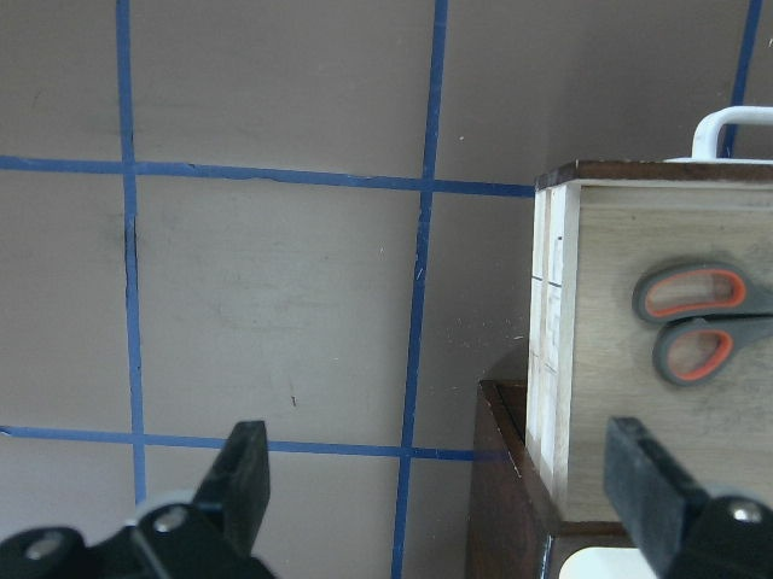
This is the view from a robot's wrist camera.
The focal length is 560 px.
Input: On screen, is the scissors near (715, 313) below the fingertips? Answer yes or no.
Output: No.
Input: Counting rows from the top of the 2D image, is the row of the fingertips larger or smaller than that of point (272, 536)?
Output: The row number is smaller for the fingertips.
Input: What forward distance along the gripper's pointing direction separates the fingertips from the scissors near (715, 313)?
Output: Roughly 8.0in.
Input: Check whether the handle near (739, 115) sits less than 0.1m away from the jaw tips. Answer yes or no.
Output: No
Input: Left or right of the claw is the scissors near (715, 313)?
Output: My answer: right.
